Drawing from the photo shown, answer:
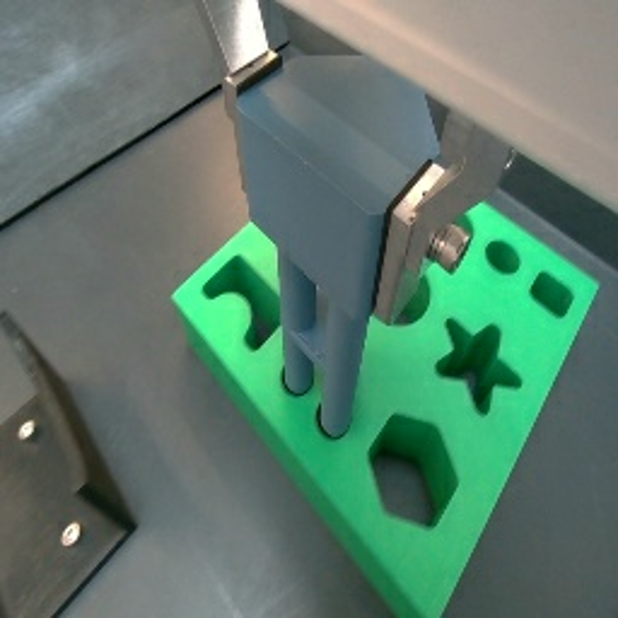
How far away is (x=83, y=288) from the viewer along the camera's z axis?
35.1 cm

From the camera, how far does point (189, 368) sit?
0.313 m

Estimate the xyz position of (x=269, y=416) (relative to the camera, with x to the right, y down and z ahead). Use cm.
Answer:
(-2.1, 5.2, 24.1)

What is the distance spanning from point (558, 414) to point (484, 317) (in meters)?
0.092

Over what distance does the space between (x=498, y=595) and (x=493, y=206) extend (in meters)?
0.278

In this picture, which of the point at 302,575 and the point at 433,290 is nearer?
the point at 302,575

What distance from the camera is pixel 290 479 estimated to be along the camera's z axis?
27.2cm

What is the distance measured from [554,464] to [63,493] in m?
0.354

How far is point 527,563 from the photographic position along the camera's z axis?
246 mm

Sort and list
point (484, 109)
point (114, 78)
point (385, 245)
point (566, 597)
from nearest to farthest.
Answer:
point (484, 109)
point (385, 245)
point (566, 597)
point (114, 78)

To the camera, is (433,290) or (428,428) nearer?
(428,428)

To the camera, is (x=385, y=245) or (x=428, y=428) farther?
(x=428, y=428)

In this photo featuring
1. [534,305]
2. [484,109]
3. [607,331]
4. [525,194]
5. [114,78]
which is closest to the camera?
[484,109]

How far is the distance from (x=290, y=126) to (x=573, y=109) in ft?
0.270

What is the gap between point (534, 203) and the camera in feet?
1.264

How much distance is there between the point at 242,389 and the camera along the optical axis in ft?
0.830

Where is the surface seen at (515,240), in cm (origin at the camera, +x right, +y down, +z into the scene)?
(17.5, -4.2, 30.7)

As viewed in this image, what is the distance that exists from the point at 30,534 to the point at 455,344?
314 mm

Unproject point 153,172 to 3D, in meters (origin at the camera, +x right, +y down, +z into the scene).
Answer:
(-0.168, -0.116, 0.424)

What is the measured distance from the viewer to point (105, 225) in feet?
1.272

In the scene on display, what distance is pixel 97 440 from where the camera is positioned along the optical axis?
0.286m

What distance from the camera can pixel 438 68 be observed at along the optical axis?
73 millimetres

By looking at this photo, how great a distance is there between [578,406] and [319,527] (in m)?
0.217
